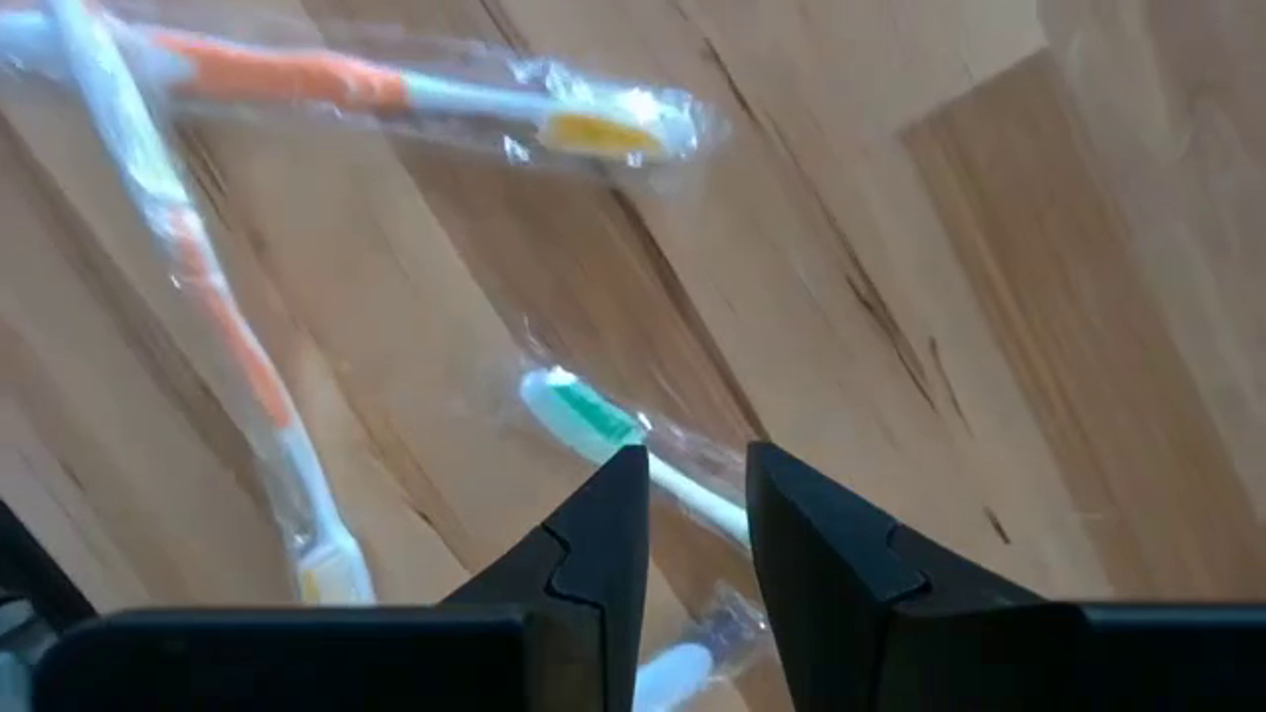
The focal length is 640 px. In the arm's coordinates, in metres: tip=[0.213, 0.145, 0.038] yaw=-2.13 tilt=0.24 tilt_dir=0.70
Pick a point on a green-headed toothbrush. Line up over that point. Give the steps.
Green-headed toothbrush: at (592, 428)
Spot straight below the gripper: (732, 386)
Error right in the image ~ -0.033 m
Error up in the image ~ -0.011 m
Image right, in the arm's axes = (cos(yaw), sin(yaw)) = (cos(-2.13), sin(-2.13)) = (-0.531, -0.848)
Image up, in the arm's axes = (-sin(yaw), cos(yaw)) = (0.848, -0.531)
Move = error right * image right + error up * image up = -0.033 * (-0.531, -0.848) + (-0.011) * (0.848, -0.531) = (0.008, 0.034) m
New position = tip + move = (0.213, 0.145) + (0.008, 0.034) = (0.221, 0.179) m
Length of the move = sqrt(0.008**2 + 0.034**2) = 0.035 m
Lined up before moving (within 0.02 m)? 0.035 >= 0.02, so no
